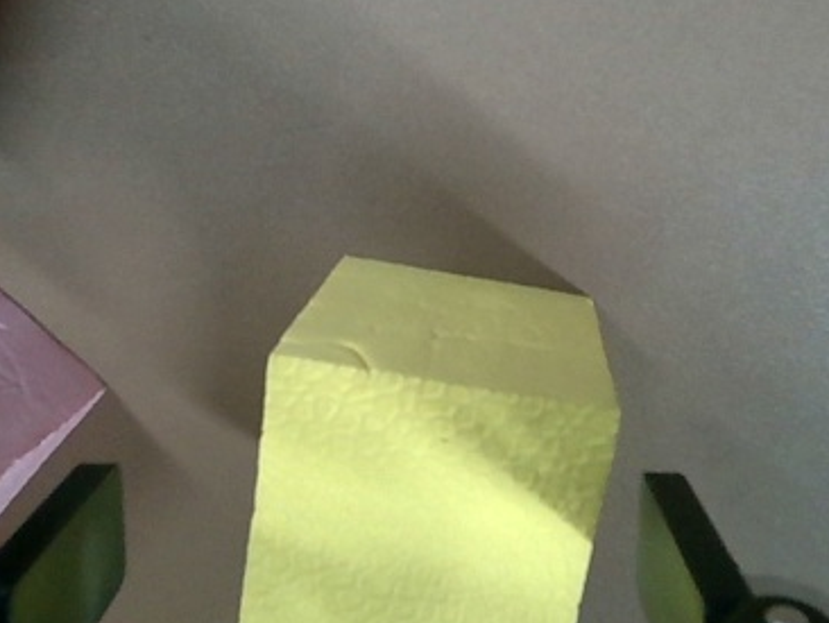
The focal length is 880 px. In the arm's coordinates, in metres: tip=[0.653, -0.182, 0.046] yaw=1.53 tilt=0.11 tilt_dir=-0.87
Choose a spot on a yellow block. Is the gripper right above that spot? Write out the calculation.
Yellow block: at (438, 447)
Going straight down, the gripper lands at: (382, 518)
Error right in the picture ≈ 0.011 m
Error up in the picture ≈ 0.020 m
Picture right, in the arm's axes = (cos(yaw), sin(yaw)) = (cos(1.53), sin(1.53)) = (0.041, 0.999)
Picture up, in the arm's axes = (-sin(yaw), cos(yaw)) = (-0.999, 0.041)
Move = error right × picture right + error up × picture up = 0.011 × (0.041, 0.999) + 0.020 × (-0.999, 0.041) = (-0.020, 0.012) m
Goal = tip + move = (0.653, -0.182) + (-0.020, 0.012) = (0.633, -0.170) m
Distance to move = √((-0.020)² + 0.012²) = 0.023 m
Lined up (within 0.02 m)? 0.023 ≥ 0.02, so no
